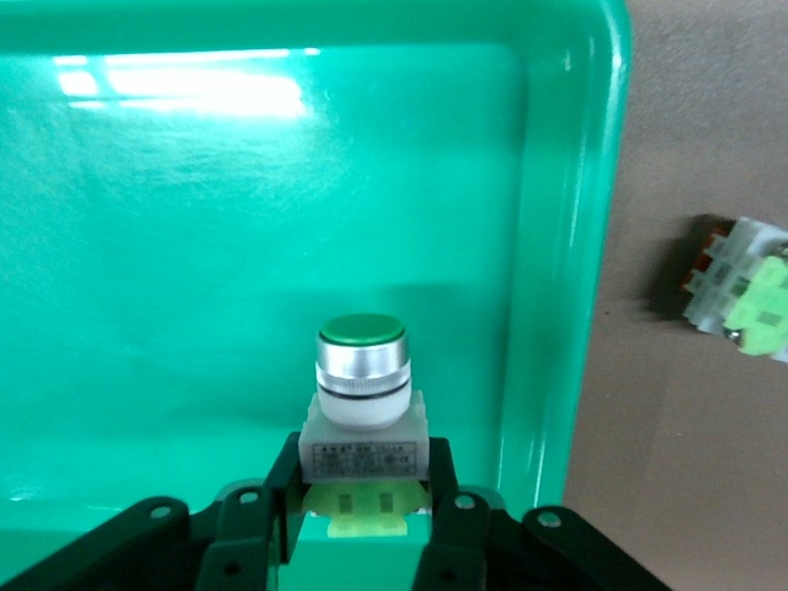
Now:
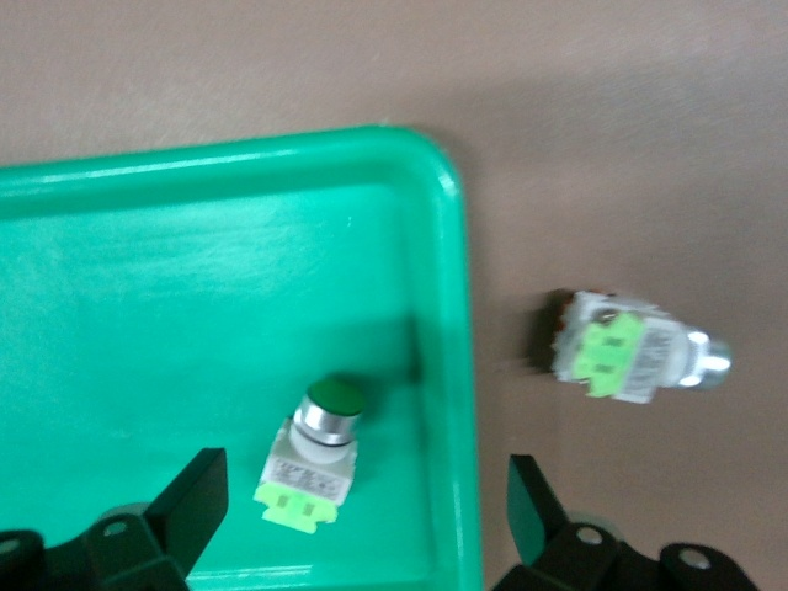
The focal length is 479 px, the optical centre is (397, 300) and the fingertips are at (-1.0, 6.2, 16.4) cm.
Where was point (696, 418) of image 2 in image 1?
out of view
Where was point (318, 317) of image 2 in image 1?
[391, 223]
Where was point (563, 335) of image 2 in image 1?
[708, 273]
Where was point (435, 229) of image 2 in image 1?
[581, 106]
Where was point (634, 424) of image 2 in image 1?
[779, 394]
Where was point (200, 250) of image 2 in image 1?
[244, 120]
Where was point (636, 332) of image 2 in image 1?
out of view
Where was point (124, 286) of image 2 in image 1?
[147, 161]
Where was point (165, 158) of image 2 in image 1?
out of view
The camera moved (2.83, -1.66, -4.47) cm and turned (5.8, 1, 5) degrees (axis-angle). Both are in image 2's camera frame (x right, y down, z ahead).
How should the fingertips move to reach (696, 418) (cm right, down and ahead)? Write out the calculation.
Same point in image 1: out of view, so can't triangulate
Depth: about 22.6 cm
Right of the camera: about 14.3 cm
Down from the camera: about 5.6 cm
Offset = (right, down, depth) - fingertips = (14.3, 5.6, 22.6) - (-1.0, 6.2, 16.4) = (15.3, -0.6, 6.2) cm
Between the fingers? no
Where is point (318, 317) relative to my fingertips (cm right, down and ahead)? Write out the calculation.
Same point in image 1: (391, 223)
Lens distortion: small
With the camera's turn undone = (391, 223) rotated by (-5.8, -1, -5) degrees = (378, 273)
Parallax in x = 378 - 318 = 60 px
Pixels from centre = 378 - 397 = -19 px
Depth = (focal length * move right - pixels from centre * move ahead) / parallax = (479 * 2.83 - (-19) * (-4.47)) / 60 = (1355.57 - 84.93) / 60 = 1270.64 / 60 = 21.2 cm
Right of the camera = (x - centre x) * depth / focal length = (318 - 397) * 21.2 / 479 = -3.5 cm
Down from the camera = (y - centre y) * depth / focal length = (317 - 300) * 21.2 / 479 = 0.8 cm
Offset = (right, down, depth) - fingertips = (-3.5, 0.8, 21.2) - (-1.0, 6.2, 16.4) = (-2.5, -5.4, 4.8) cm
Between the fingers? no
